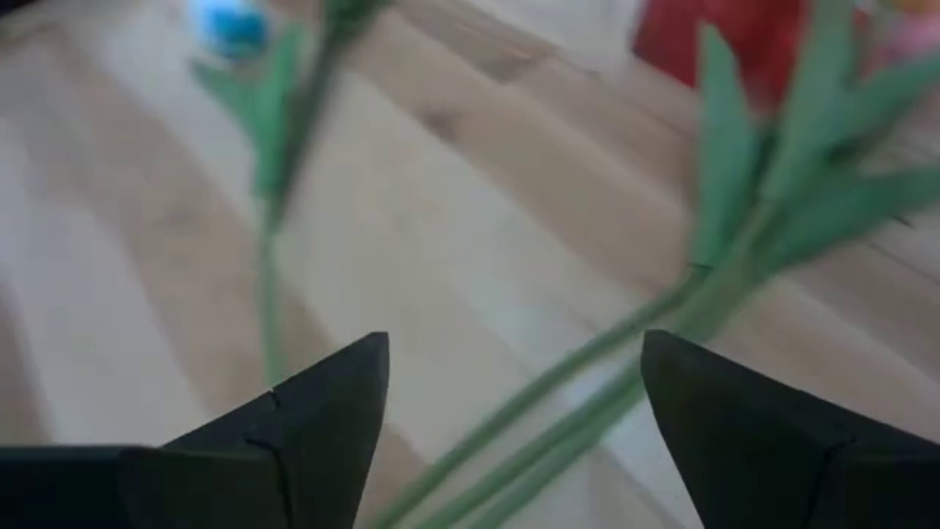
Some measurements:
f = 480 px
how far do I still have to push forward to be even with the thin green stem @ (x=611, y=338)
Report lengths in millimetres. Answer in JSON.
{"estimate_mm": 44}
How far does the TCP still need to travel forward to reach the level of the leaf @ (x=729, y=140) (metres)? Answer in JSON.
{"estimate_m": 0.078}
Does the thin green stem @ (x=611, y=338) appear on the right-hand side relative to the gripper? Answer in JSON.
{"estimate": true}
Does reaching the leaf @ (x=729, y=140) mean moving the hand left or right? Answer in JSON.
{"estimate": "right"}
